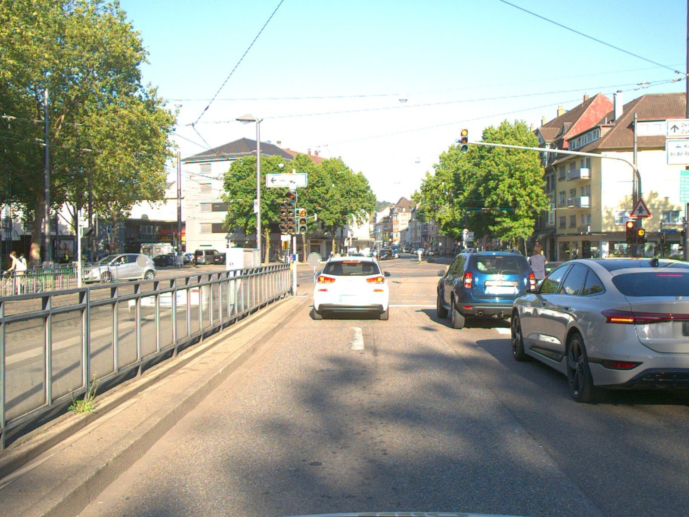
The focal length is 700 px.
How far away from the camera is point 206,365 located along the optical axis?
8.86m

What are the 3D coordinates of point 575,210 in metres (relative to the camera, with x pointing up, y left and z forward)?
(5.00, -25.05, 74.19)

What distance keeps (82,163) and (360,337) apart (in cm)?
4322

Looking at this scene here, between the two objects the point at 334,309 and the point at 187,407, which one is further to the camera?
the point at 334,309

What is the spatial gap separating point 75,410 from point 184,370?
8.62ft

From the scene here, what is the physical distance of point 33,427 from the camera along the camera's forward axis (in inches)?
214

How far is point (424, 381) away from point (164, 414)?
3.44 m

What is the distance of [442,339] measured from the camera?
499 inches

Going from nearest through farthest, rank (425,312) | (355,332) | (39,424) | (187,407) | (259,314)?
(39,424) → (187,407) → (355,332) → (259,314) → (425,312)

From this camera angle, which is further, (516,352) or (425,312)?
(425,312)

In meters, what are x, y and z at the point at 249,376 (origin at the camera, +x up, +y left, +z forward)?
(-1.43, 1.20, 8.90)

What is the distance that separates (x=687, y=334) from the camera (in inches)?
255

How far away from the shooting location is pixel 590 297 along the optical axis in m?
7.44

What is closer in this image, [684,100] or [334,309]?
[334,309]

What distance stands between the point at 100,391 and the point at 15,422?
128 cm

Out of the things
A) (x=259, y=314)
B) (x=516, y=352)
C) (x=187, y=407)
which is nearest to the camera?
(x=187, y=407)

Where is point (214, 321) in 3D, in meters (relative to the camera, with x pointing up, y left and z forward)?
(-0.94, 2.05, 11.09)

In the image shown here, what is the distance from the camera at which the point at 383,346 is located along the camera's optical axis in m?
11.7

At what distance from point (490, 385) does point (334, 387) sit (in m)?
1.83

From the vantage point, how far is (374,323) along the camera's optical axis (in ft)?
51.8

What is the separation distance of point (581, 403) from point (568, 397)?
621 millimetres

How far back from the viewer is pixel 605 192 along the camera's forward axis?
219 ft

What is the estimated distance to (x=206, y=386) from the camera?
297 inches
